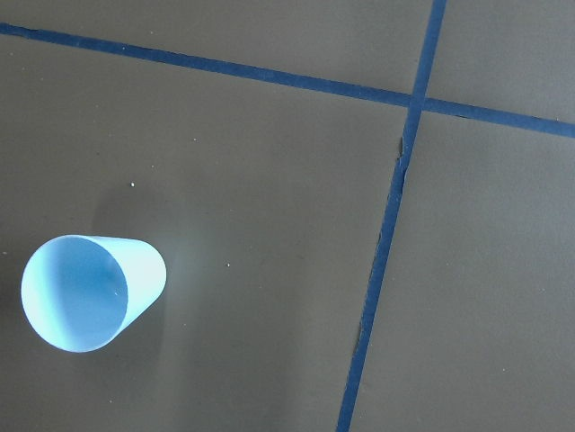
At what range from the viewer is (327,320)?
0.333 m

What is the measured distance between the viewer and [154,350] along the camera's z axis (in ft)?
1.149

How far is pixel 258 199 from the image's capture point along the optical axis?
13.26 inches

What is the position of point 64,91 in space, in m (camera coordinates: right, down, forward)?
(-0.191, -0.105, 0.354)

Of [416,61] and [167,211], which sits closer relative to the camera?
[416,61]

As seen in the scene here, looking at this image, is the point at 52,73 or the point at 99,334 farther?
the point at 52,73

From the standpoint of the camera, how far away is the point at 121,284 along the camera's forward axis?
35.0cm

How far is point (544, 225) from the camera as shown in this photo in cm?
31.2

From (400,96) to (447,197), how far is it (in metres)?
0.086

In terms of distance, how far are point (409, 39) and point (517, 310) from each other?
223mm

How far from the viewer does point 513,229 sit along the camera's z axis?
315 mm

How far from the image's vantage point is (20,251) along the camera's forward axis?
1.189ft

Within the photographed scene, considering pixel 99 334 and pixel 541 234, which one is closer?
pixel 99 334

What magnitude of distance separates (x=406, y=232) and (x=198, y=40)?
0.229 meters

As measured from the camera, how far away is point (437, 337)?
0.323 metres

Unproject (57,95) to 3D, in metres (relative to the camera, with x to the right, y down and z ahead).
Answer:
(-0.198, -0.102, 0.355)

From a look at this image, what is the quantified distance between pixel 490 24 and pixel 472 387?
0.277m

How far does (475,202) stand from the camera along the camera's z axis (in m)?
0.317

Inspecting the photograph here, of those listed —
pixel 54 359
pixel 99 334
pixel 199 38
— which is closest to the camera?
pixel 99 334

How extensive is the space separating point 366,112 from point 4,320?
0.360m

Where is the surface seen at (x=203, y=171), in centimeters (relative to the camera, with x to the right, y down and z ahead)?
(-7.0, -3.5, 34.2)

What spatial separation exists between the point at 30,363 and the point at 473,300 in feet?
1.240

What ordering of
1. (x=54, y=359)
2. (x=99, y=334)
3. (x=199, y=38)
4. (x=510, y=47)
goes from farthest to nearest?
1. (x=54, y=359)
2. (x=199, y=38)
3. (x=510, y=47)
4. (x=99, y=334)
